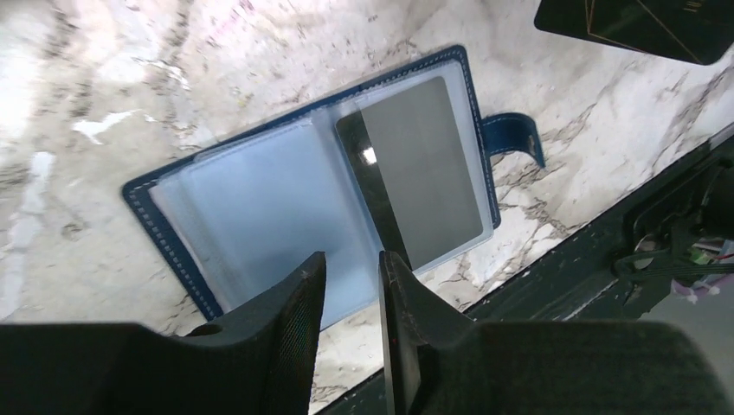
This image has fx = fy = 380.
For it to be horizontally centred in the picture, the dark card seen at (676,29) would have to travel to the left.
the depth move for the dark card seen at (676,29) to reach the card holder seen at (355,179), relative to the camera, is farther
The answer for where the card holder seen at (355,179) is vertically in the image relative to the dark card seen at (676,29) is down.
